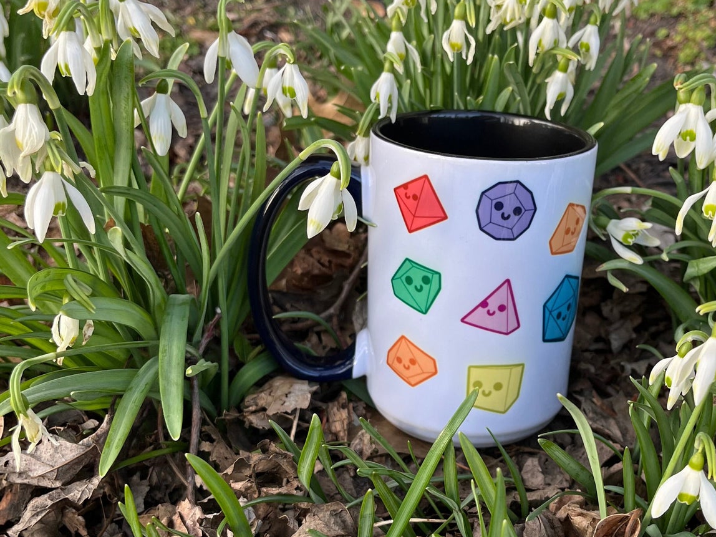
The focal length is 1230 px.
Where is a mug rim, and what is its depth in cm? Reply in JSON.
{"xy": [498, 116], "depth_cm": 49.2}
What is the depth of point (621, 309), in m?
0.57
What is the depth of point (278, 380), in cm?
51.6
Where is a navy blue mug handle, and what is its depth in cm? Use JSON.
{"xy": [261, 287], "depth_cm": 48.7}
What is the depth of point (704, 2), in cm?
81.6
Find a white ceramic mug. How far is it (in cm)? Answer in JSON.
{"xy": [459, 269], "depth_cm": 45.6}
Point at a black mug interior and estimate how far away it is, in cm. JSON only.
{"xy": [484, 136], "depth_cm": 49.6}
